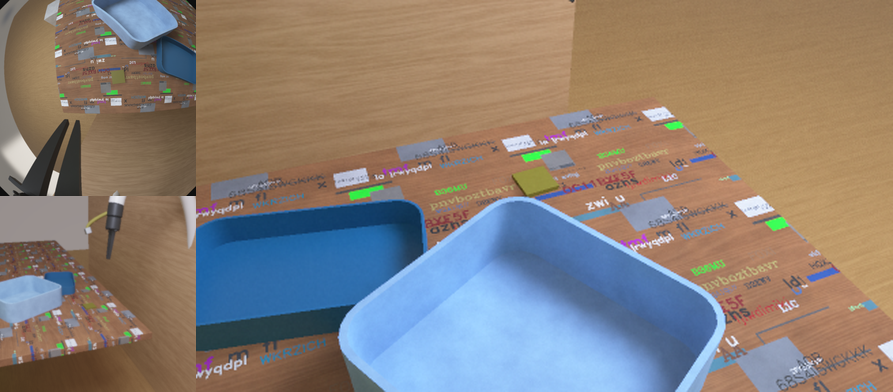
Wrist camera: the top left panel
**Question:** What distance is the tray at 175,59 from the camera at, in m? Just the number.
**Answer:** 0.218

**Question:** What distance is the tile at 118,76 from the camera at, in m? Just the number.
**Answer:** 0.299

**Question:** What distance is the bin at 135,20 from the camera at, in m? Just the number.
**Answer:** 0.212

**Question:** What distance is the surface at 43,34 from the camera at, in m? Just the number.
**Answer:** 1.045

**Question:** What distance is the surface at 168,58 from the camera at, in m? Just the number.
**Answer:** 0.229

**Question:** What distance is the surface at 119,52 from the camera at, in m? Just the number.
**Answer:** 0.277

